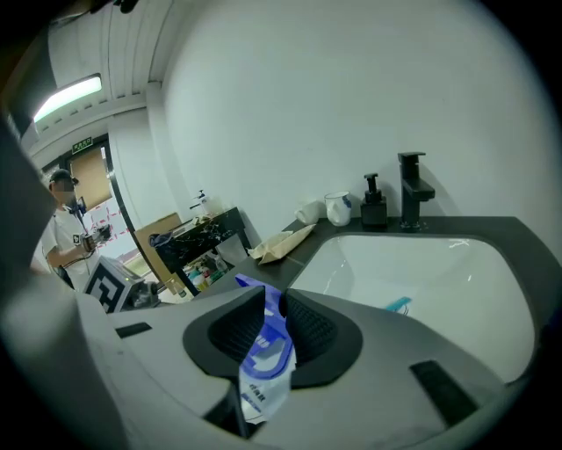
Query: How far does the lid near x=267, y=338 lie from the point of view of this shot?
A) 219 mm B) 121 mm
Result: B) 121 mm
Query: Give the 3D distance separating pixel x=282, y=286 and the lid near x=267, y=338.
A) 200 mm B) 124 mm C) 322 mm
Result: B) 124 mm
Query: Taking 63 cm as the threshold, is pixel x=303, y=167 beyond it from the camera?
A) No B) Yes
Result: A) No
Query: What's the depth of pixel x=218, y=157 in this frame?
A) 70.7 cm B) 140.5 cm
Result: A) 70.7 cm
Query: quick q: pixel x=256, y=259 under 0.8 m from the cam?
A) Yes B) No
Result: A) Yes
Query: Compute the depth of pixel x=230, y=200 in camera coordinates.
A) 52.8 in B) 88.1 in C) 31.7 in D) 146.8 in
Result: C) 31.7 in
